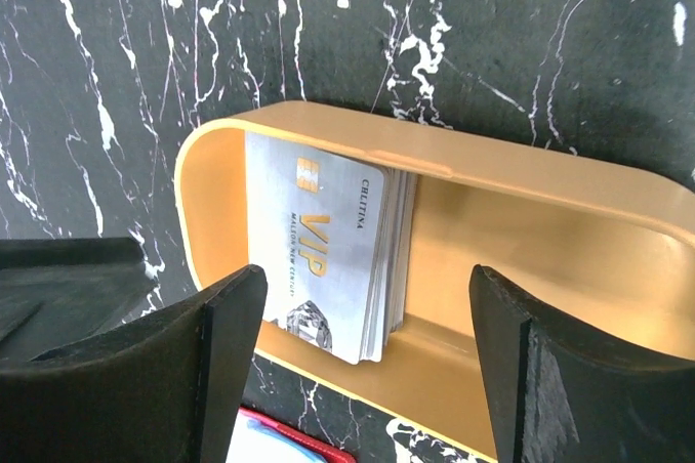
The forward distance from the fingertips along the gripper's pointing direction to the pale credit card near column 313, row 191 is 2 cm.
In this image, the red cover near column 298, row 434 sits on the gripper's left.
Relative to my fingers, the pale credit card is on my left.
